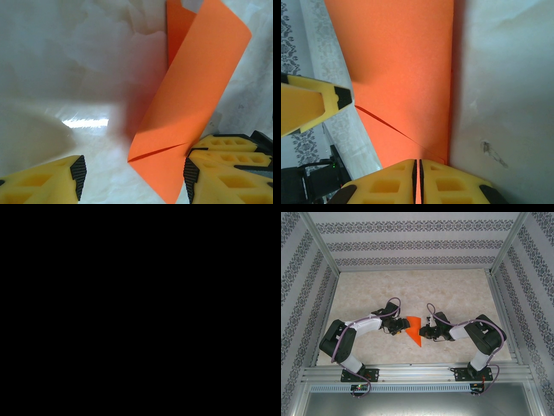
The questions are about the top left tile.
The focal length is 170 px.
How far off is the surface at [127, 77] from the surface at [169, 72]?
about 3 centimetres
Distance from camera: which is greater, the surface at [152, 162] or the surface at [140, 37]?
the surface at [152, 162]
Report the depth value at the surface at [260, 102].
about 22 centimetres
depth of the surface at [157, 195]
about 18 centimetres
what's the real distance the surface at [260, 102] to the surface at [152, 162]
about 18 centimetres
